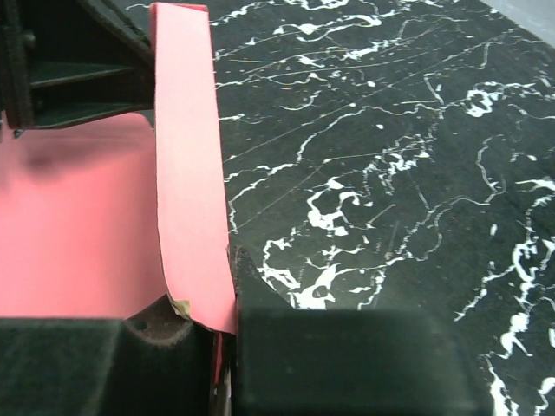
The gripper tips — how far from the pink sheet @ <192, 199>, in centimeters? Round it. Roughly 5 centimeters.
